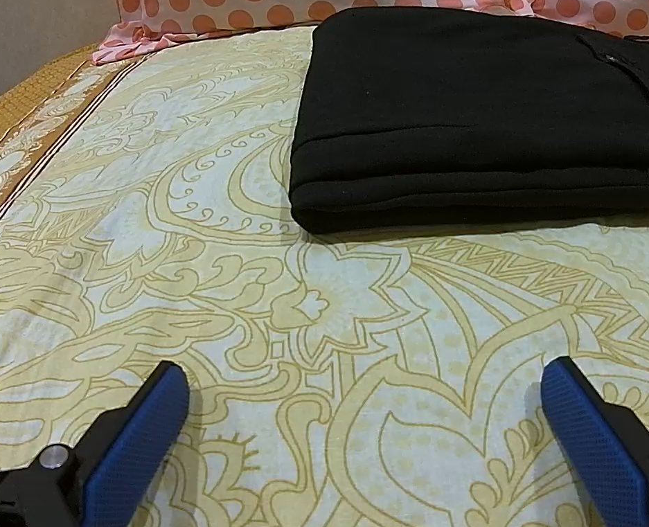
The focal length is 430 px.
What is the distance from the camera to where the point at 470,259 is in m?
0.166

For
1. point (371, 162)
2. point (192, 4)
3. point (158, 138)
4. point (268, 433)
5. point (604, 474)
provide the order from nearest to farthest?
point (604, 474) → point (268, 433) → point (371, 162) → point (158, 138) → point (192, 4)

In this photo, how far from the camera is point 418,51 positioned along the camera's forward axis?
26.7cm

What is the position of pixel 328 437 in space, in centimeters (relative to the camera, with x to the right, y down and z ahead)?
(0.0, 5.1, 11.9)

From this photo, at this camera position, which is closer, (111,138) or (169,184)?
(169,184)

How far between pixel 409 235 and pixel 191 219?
0.343 ft

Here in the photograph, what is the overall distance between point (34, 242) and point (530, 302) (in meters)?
0.253

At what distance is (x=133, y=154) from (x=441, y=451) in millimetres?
248

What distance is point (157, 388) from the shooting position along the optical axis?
10.6cm

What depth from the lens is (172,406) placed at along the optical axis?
0.360 feet

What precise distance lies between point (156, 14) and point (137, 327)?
41.6cm

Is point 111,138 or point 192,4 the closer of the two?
point 111,138

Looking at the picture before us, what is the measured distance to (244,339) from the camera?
0.485 ft

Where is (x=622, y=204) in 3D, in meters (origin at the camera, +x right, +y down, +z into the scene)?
(0.143, -0.028, 0.167)

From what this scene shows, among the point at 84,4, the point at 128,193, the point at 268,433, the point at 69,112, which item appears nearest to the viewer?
the point at 268,433

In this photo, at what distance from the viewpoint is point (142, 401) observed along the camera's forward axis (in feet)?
0.324

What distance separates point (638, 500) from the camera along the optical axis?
0.058 m

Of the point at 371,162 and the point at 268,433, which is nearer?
the point at 268,433

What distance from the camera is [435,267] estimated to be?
0.537 feet

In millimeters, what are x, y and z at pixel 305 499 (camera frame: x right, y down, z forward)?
(-7, 66, 105)

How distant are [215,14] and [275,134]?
0.852 feet

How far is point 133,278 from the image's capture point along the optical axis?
0.582ft

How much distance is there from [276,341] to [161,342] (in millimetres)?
45
